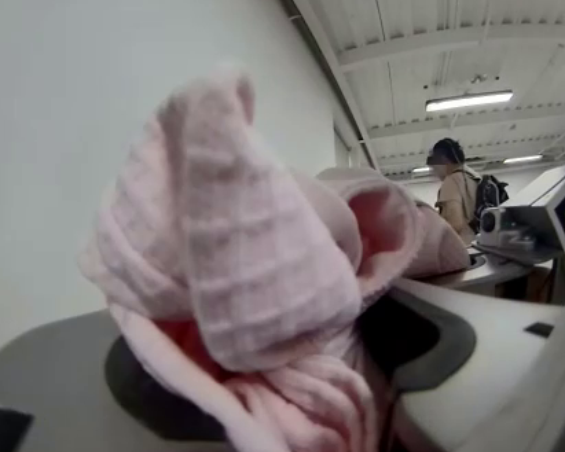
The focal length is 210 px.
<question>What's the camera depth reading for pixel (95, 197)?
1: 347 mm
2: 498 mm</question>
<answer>1</answer>
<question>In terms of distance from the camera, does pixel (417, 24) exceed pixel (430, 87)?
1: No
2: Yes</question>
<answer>1</answer>
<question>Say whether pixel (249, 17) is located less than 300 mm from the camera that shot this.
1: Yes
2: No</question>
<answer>2</answer>
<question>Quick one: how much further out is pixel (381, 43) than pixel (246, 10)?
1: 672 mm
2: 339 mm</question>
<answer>1</answer>
